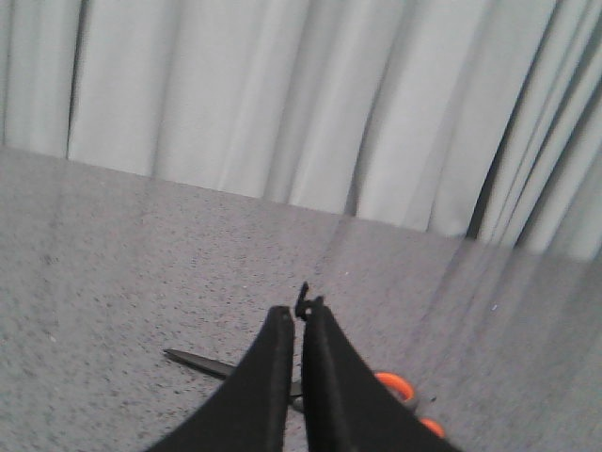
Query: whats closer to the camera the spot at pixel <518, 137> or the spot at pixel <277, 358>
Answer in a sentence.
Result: Of the spot at pixel <518, 137> and the spot at pixel <277, 358>, nearest the camera position is the spot at pixel <277, 358>.
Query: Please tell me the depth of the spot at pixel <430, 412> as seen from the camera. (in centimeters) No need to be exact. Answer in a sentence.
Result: The camera is separated from the spot at pixel <430, 412> by 37 centimeters.
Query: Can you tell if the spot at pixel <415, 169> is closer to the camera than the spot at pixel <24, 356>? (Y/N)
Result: N
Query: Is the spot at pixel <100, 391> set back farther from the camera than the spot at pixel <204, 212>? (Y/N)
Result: N
